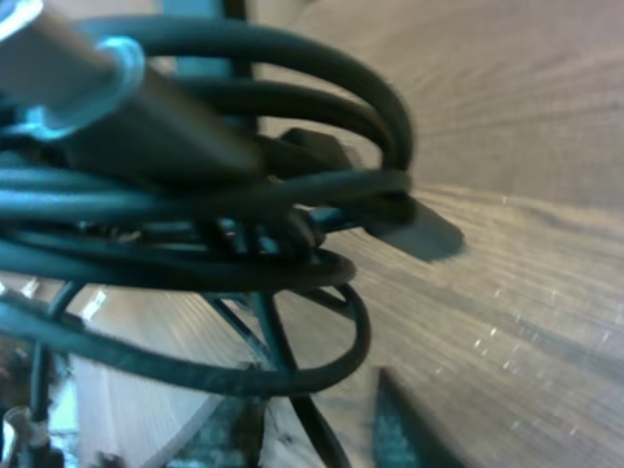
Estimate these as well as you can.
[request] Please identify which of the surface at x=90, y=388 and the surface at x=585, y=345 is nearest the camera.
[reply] Going with the surface at x=585, y=345.
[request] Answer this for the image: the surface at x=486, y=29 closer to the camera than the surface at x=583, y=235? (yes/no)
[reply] No.
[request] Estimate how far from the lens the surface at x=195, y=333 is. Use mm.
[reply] The camera is 466 mm from the surface at x=195, y=333.
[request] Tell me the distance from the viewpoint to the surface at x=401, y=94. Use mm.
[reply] I'd say 424 mm.
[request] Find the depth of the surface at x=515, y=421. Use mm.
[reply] It's 196 mm away.
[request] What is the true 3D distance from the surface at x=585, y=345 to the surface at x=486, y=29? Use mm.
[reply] It comes to 306 mm.
